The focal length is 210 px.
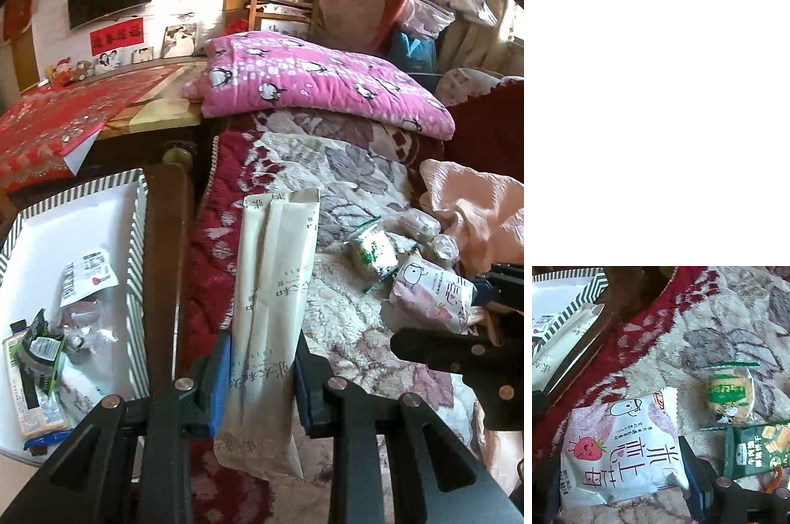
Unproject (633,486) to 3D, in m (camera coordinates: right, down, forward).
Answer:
(-0.010, 0.039, 0.083)

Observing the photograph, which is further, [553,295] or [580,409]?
[553,295]

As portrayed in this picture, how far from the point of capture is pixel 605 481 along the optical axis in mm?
83

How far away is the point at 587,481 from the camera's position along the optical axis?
0.083 m

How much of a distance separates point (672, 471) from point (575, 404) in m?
0.211

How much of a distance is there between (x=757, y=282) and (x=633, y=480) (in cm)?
36.0

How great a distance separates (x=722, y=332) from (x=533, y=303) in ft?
1.238

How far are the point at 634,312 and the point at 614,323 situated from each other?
51mm

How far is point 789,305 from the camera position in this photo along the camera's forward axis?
282mm

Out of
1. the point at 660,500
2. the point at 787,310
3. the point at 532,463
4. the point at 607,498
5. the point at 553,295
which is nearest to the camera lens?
the point at 607,498

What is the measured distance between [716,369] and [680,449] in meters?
0.127

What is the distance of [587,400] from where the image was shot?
0.257 m

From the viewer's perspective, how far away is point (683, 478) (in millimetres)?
84

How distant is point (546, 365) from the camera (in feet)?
0.438

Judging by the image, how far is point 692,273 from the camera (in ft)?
1.128

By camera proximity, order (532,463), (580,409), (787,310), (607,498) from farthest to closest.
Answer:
(787,310) > (532,463) > (580,409) > (607,498)

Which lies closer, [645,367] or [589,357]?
[645,367]

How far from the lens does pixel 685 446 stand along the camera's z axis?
10.1cm

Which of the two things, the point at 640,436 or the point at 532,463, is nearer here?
the point at 640,436

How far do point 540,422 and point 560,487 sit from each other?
0.704 ft

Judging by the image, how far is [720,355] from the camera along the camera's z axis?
0.251m

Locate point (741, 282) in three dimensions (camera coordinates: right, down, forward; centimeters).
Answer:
(14.9, -18.8, 31.0)

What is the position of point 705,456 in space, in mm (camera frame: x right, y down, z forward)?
(46, 61, 203)
